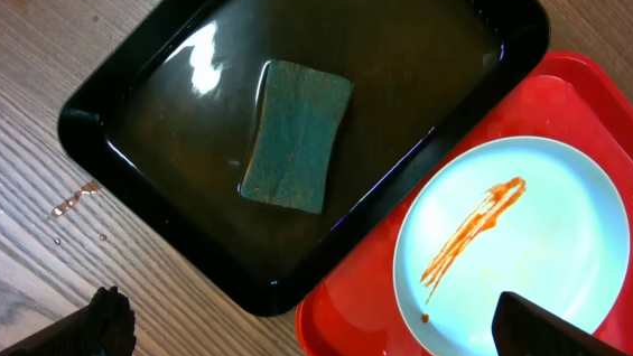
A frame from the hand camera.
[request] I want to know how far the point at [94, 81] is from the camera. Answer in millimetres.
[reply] 212 millimetres
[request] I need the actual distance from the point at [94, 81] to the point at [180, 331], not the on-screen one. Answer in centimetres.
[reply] 18.6 centimetres
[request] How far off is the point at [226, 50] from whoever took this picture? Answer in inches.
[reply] 9.8 inches
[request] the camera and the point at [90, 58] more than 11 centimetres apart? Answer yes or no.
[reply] yes
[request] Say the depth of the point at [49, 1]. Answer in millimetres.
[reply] 238 millimetres
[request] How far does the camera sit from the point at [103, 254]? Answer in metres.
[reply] 0.259 metres
